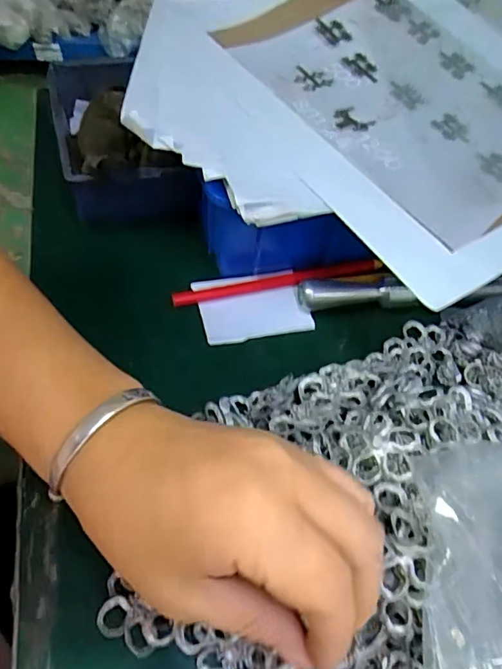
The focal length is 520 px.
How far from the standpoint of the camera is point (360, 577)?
0.564ft

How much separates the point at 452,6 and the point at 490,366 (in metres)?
0.26

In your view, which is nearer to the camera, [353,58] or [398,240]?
[398,240]

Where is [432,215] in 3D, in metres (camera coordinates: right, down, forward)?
(0.102, -0.067, 0.289)

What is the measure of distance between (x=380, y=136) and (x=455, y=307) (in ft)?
0.42

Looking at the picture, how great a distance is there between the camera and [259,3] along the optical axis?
0.39 m

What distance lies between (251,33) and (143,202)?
0.512 feet

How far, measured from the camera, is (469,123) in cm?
32.9

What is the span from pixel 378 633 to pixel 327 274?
0.23m

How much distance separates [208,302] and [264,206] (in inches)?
4.04

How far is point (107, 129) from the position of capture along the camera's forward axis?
364mm

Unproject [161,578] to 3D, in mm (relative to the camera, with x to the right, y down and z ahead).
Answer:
(-30, 80, 169)

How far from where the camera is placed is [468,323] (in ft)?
1.17

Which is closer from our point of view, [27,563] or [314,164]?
[27,563]

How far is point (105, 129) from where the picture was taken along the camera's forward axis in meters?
0.36

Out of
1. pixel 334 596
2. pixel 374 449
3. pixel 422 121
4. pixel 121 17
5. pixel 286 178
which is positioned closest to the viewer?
pixel 334 596

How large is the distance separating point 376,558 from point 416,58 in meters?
0.33

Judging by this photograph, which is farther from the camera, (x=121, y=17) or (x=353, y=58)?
(x=121, y=17)

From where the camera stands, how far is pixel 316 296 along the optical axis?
1.149ft

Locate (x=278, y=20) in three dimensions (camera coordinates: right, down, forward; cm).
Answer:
(2.1, -23.9, 39.1)

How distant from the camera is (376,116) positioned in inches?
13.17

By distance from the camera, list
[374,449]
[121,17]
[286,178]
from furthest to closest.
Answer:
[121,17] → [286,178] → [374,449]

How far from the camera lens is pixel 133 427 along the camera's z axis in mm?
192
